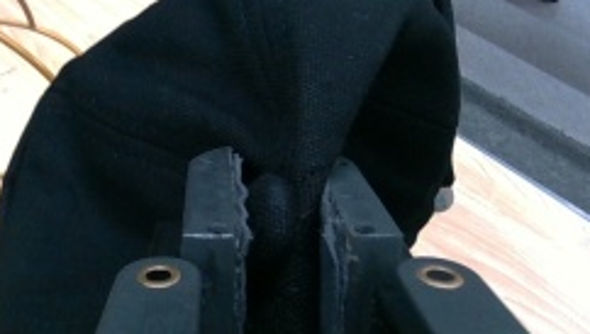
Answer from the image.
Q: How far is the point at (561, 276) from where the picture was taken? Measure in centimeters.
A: approx. 51.3 cm
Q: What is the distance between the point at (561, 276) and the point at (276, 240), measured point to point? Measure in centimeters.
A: approx. 49.0 cm
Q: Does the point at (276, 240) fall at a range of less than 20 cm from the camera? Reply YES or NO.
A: YES
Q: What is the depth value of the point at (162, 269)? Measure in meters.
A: approx. 0.072 m
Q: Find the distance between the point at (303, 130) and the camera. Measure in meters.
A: approx. 0.102 m
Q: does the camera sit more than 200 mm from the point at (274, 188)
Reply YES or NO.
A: NO
